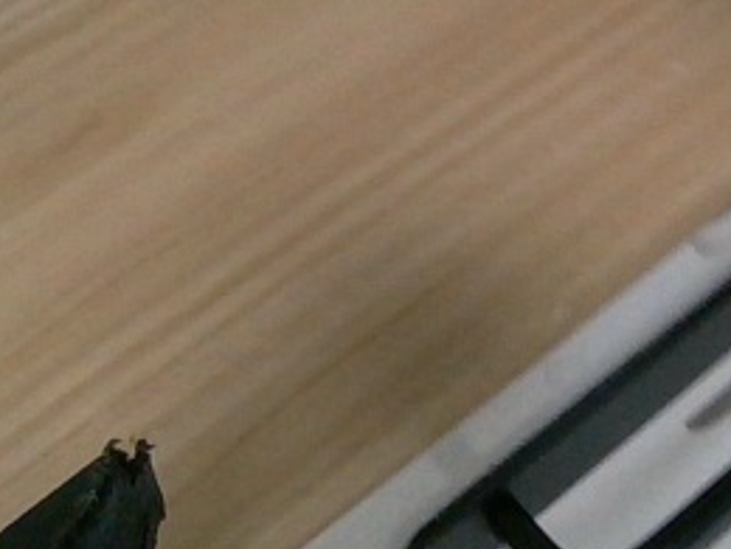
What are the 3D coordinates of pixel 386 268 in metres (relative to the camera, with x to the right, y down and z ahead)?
(0.004, -0.001, 0.201)

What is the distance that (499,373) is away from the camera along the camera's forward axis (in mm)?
185

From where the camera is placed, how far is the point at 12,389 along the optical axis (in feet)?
0.673

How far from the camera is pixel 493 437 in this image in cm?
20.7

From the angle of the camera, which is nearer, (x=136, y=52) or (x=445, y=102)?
(x=445, y=102)

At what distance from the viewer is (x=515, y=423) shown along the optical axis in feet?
0.686

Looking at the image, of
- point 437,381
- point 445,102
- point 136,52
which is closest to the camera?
point 437,381

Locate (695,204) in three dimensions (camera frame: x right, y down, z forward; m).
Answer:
(0.059, -0.013, 0.197)

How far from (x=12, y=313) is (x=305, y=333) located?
0.057m

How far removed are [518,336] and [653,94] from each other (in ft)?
0.192

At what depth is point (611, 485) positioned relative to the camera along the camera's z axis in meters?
0.257

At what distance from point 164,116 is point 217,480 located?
83 millimetres

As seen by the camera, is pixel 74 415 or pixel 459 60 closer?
pixel 74 415

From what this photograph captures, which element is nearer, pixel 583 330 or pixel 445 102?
pixel 583 330

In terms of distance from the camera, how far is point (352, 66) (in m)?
0.230

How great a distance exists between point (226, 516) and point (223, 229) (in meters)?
0.057

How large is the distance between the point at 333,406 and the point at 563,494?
0.072 meters

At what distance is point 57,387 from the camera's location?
0.203 meters

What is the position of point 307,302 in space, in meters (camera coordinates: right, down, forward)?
(-0.010, 0.005, 0.201)

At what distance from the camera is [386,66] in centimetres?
22.8

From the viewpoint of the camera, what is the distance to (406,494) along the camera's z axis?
0.197 metres

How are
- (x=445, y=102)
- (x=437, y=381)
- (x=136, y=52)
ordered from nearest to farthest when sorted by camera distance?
(x=437, y=381) → (x=445, y=102) → (x=136, y=52)
